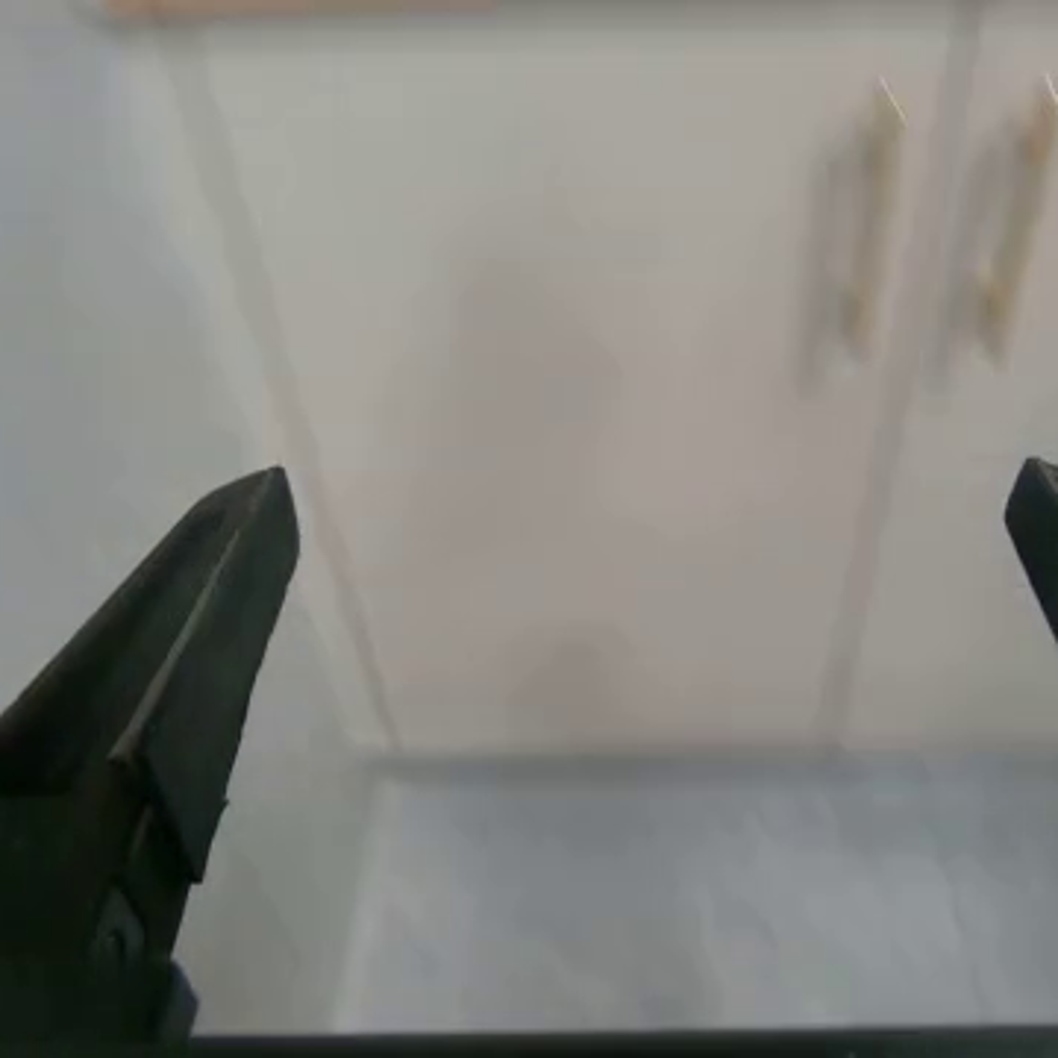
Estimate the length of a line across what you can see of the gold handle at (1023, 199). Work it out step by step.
Real span ≈ 15.3 cm
Opposite edges: (985, 345), (1054, 84)
Span in pixels = √((1054 − 985)² + (345 − 84)²) = 270 px
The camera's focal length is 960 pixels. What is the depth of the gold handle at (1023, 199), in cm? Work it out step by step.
Distance = focal length × real span / span in pixels = 960 × 15.3 / 270 = 54.4 cm
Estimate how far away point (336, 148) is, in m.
0.52
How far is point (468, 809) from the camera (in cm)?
97.4
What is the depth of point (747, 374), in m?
0.61
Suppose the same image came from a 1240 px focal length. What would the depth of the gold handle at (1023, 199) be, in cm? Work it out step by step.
Distance = focal length × real span / span in pixels = 1240 × 15.3 / 270 = 70.3 cm
